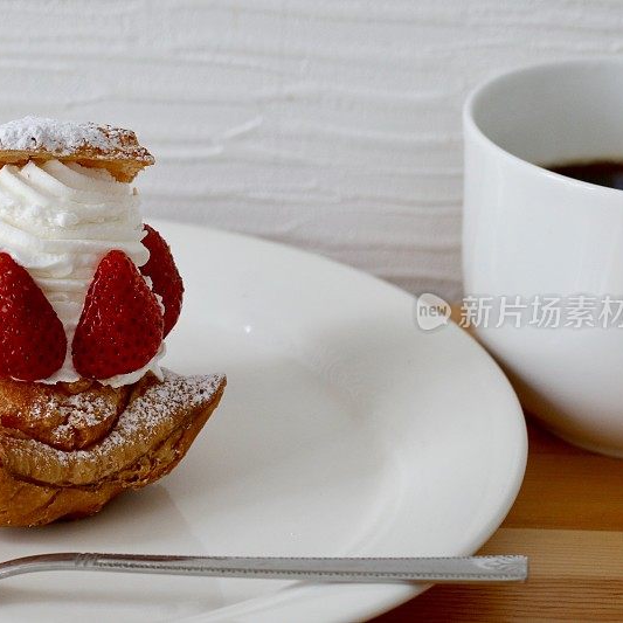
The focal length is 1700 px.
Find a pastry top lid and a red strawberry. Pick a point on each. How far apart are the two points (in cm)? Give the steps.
Pastry top lid: pixel (53, 147), depth ≈ 36.0 cm
Red strawberry: pixel (117, 322), depth ≈ 36.3 cm
Difference across the image ≈ 3.9 cm
Depth difference = 36.3 - 36.0 = 0.3 cm
Straight-line distance = sqrt(difference across the image^2 + depth difference^2) = sqrt(3.9^2 + 0.3^2) = 3.9 cm
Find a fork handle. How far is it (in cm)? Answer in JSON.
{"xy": [283, 568], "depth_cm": 33.5}
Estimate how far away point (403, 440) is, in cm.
39.8
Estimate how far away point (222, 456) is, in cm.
39.8
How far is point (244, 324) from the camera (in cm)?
45.2
